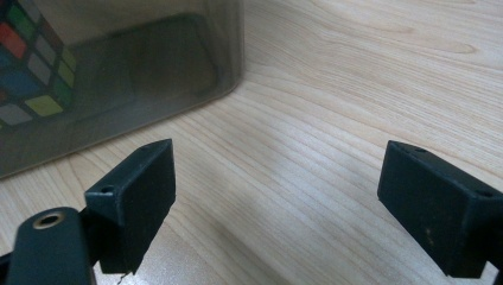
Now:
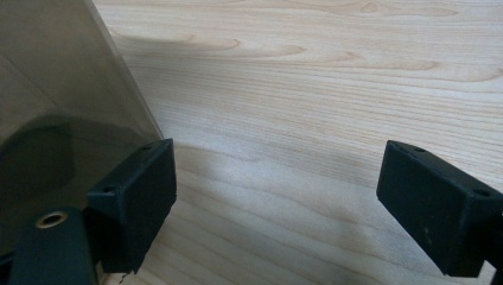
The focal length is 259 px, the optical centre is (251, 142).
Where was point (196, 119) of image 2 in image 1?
[437, 120]
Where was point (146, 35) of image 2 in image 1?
[353, 15]
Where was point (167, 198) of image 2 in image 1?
on the gripper
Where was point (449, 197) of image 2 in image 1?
on the gripper
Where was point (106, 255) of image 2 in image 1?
on the gripper
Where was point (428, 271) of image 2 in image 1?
out of view
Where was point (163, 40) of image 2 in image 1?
[375, 26]
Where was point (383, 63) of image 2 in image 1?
out of view
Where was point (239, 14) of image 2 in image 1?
[466, 18]
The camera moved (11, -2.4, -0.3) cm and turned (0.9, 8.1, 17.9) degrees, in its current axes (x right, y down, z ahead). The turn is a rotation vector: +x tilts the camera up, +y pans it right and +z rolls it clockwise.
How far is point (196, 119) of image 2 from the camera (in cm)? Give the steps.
Same point in image 1: (437, 120)
Lens distortion: small
Without the rotation = (437, 120) rotated by (-0.9, -8.1, -17.9) degrees = (373, 80)
Parallax in x = 373 - 196 = 177 px
Pixels from centre = 373 - 251 = 122 px
Depth = (focal length · move right - pixels from centre · move ahead) / parallax = (259 · 11 - 122 · (-0.3)) / 177 = (2849 - (-36.6)) / 177 = 2885.6 / 177 = 16.3 cm
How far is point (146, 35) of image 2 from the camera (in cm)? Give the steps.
Same point in image 1: (353, 15)
Lens distortion: small
Without the rotation = (353, 15) rotated by (-0.9, -8.1, -17.9) degrees = (272, 5)
Parallax in x = 272 - 146 = 126 px
Pixels from centre = 272 - 251 = 21 px
Depth = (focal length · move right - pixels from centre · move ahead) / parallax = (259 · 11 - 21 · (-0.3)) / 126 = (2849 - (-6.3)) / 126 = 2855.3 / 126 = 22.7 cm
